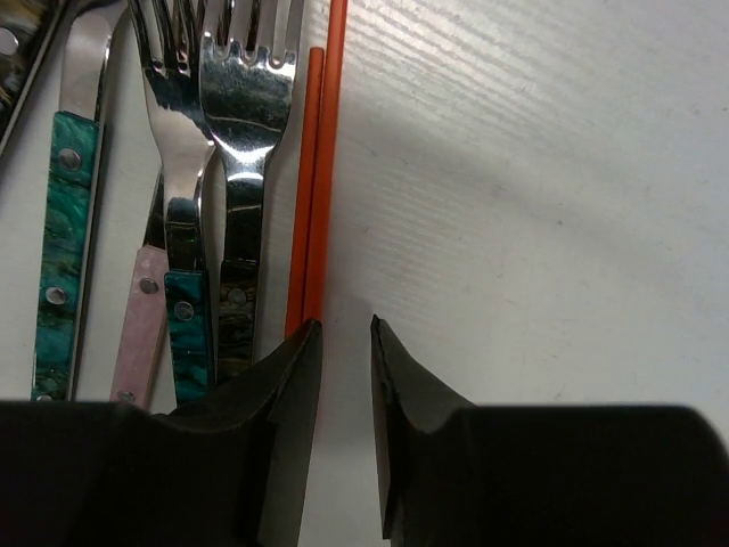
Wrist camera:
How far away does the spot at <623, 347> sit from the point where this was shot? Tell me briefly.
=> I'd say 0.167 m.
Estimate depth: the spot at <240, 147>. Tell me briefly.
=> I'd say 0.122 m.
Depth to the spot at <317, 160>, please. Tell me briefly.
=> Close to 0.137 m.
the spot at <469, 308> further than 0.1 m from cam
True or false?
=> true
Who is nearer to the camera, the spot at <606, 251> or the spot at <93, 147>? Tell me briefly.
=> The spot at <93, 147> is nearer the lens.
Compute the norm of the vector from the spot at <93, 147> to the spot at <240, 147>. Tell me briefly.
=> Roughly 0.043 m.
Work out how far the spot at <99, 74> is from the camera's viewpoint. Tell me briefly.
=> It's 0.121 m away.
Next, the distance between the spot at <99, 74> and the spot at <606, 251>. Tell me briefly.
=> Just about 0.166 m.
